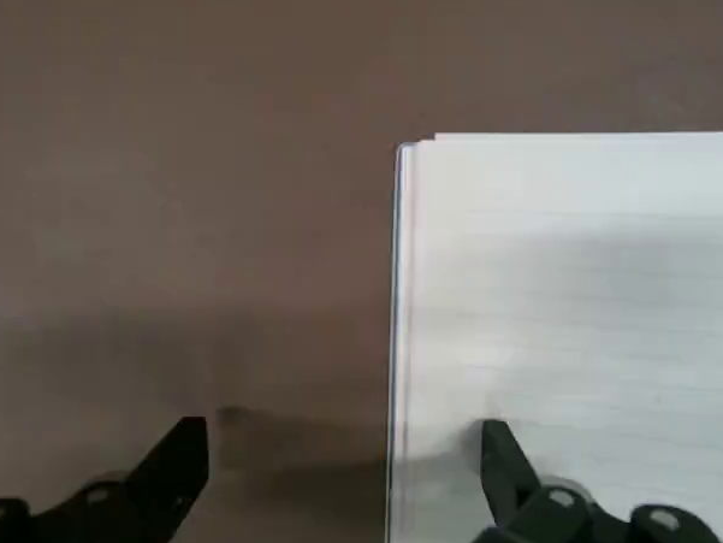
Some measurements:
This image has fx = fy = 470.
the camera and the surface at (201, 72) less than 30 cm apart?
yes

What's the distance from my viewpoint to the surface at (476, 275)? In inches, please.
5.6 in

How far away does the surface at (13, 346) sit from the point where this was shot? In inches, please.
6.5 in

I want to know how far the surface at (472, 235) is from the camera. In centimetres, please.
14.2 cm

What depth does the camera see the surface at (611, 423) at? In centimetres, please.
13.8 cm

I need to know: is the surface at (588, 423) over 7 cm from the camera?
yes

